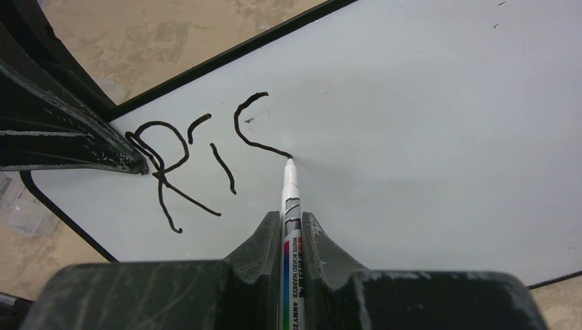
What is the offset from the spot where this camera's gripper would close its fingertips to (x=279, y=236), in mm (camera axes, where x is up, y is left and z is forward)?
(0, 5, -33)

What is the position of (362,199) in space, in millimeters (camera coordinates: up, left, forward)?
(-21, -46, 209)

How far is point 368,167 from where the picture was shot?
195 mm

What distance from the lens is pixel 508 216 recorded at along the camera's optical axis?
22.5cm

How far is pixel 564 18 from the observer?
152 millimetres

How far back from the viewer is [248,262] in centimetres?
8.2

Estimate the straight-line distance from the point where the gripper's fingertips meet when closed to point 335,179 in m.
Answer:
0.059

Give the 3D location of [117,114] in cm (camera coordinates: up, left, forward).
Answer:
(3.1, 10.2, 16.9)

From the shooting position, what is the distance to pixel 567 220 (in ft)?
0.754

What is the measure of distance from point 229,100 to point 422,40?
0.108m

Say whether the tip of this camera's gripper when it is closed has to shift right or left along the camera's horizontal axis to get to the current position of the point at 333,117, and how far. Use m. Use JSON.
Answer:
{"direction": "right", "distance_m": 0.023}

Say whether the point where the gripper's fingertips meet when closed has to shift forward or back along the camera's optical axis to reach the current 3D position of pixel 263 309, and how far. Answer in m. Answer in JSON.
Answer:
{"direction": "back", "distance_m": 0.085}

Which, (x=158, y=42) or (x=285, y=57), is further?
(x=158, y=42)

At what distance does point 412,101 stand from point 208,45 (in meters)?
0.409

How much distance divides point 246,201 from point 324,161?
61 mm

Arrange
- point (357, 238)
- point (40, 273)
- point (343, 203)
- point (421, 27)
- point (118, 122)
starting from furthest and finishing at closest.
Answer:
point (40, 273) > point (357, 238) > point (343, 203) > point (118, 122) > point (421, 27)

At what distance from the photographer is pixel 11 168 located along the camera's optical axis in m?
0.158

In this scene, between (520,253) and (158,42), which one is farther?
(158,42)

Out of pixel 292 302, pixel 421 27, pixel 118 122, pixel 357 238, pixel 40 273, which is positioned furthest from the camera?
pixel 40 273

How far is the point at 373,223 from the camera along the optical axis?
22.2 centimetres

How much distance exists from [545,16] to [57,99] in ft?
0.815

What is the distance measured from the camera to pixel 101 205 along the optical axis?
20.2 centimetres

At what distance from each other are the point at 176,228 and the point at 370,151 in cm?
14.6

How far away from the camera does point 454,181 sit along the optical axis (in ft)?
0.671

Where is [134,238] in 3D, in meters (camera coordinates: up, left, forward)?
(-0.051, 0.119, 0.217)

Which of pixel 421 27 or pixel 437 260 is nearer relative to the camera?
pixel 421 27

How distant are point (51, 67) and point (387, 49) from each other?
0.572 ft
